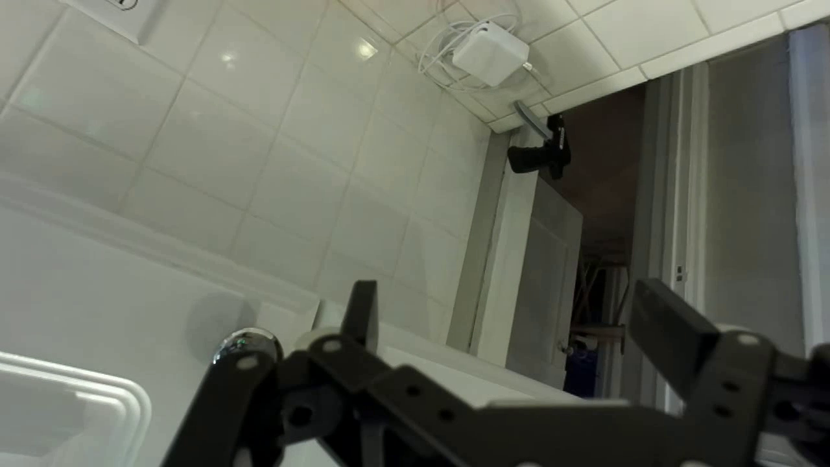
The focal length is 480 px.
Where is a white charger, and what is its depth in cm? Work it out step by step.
Location: (491, 52)
Endpoints: (465, 38), (516, 70)
Apparent size = sqrt((516 - 465)**2 + (70 - 38)**2) = 60 px
Physical size ~ 8.4 cm
Depth = focal length * physical size / apparent size = 480 * 8.4 / 60 = 67.2 cm
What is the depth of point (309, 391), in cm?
11.2
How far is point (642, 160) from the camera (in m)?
1.73
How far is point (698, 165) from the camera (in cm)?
158.3
